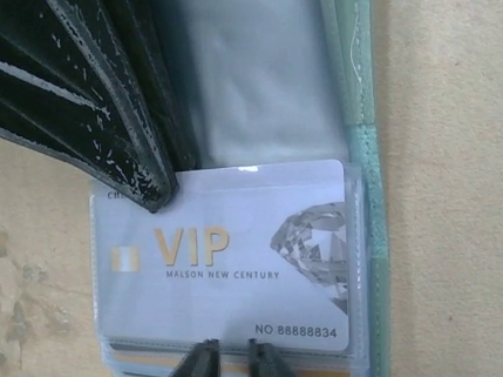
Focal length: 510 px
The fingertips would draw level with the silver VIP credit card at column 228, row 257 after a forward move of 2.8 centimeters.
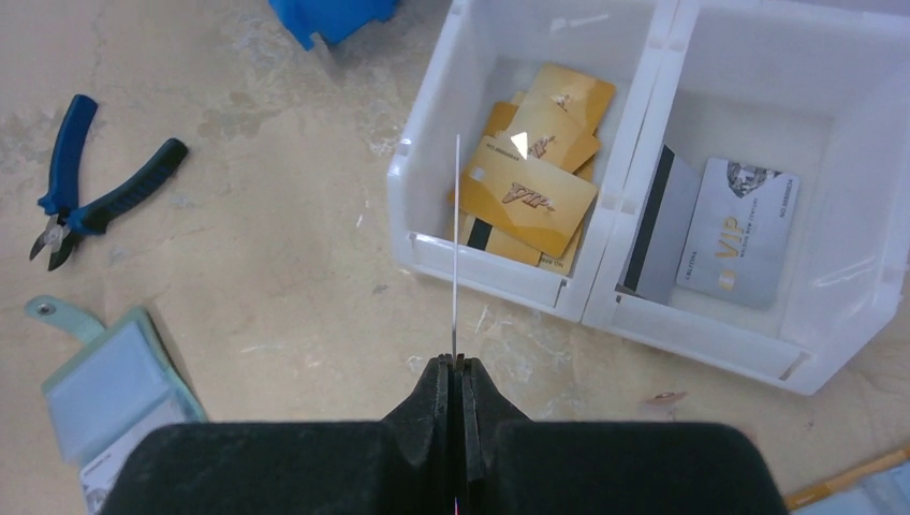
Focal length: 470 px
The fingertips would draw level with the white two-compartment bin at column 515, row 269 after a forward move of 10.8 centimeters.
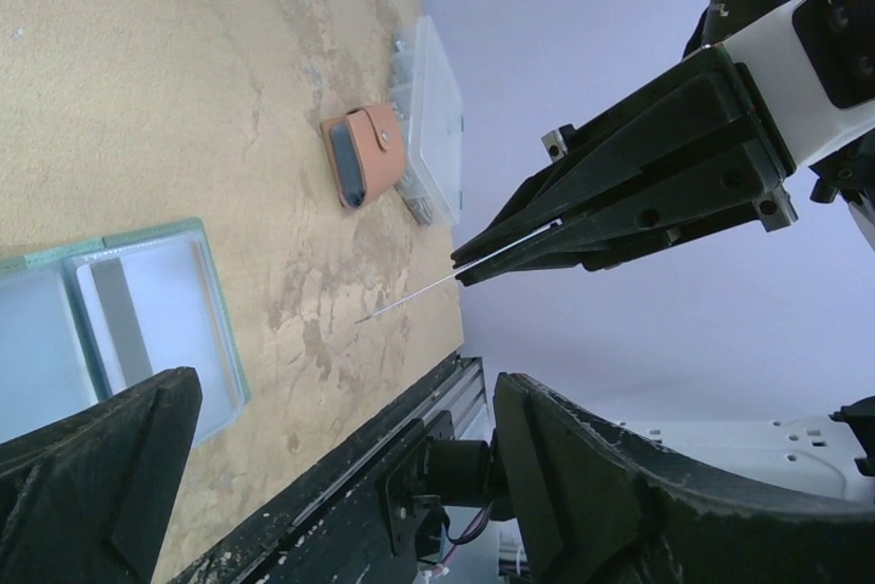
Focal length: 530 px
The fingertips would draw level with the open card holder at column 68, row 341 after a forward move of 3.4 centimeters.
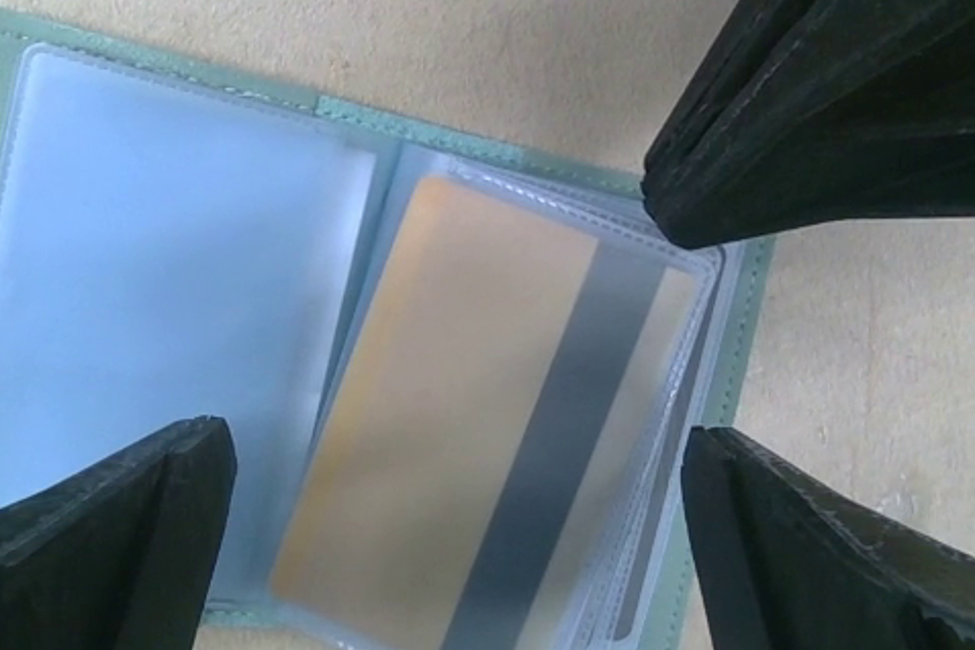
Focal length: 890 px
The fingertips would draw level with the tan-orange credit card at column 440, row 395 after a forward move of 1.3 centimeters.
